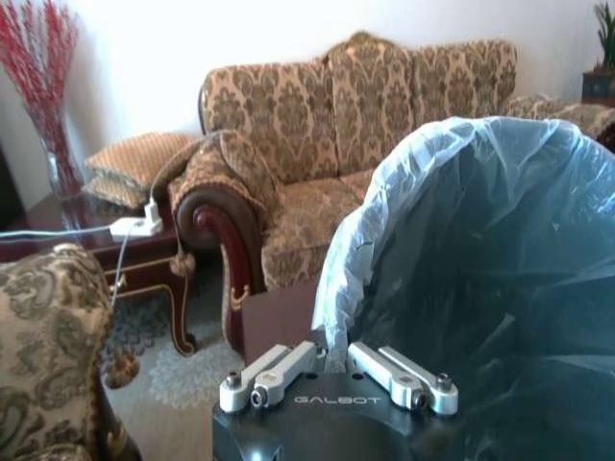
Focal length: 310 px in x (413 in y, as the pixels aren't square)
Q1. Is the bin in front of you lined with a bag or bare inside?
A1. It is lined with a translucent plastic bag.

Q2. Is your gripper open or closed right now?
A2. Your gripper is open, with a gap between its two fingers.

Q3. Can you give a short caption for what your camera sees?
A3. Lined bin before an ornate patterned sofa

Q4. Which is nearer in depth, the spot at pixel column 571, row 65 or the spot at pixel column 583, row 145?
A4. spot at pixel column 583, row 145

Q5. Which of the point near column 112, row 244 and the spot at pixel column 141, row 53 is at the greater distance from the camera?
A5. spot at pixel column 141, row 53

